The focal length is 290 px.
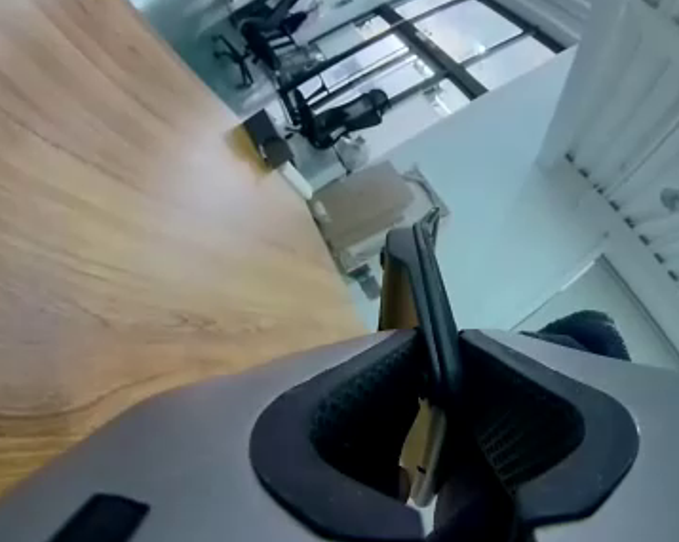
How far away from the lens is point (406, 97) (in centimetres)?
348.1

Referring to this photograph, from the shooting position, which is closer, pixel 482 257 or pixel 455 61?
pixel 482 257

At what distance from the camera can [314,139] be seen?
2.427 m

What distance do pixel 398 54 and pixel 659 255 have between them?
180.20 inches

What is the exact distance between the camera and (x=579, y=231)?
2.219 meters

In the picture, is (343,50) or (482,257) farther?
(343,50)

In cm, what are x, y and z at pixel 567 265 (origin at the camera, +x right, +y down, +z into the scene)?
(215.4, 6.5, 225.3)

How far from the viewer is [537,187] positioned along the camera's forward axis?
242.2 centimetres

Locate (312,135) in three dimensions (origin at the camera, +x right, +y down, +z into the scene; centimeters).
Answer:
(-28.2, -115.8, 240.9)

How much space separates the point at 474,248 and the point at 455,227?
292 mm

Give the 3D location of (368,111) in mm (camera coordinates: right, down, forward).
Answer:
(201, -1453, 2395)

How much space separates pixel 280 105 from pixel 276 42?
64.53 inches

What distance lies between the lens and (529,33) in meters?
2.865

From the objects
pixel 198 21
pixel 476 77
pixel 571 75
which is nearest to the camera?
pixel 571 75

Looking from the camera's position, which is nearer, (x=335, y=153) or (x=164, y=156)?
(x=164, y=156)

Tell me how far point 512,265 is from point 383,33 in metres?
4.380

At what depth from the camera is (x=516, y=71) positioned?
2.939 meters

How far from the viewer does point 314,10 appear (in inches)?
151.42

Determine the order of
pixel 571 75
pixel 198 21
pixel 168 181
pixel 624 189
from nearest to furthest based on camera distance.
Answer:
pixel 168 181 → pixel 571 75 → pixel 624 189 → pixel 198 21

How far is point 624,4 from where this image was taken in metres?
0.571

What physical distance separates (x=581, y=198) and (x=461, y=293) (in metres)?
1.625

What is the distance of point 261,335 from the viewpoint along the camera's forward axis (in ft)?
1.485

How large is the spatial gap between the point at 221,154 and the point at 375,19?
18.077 feet
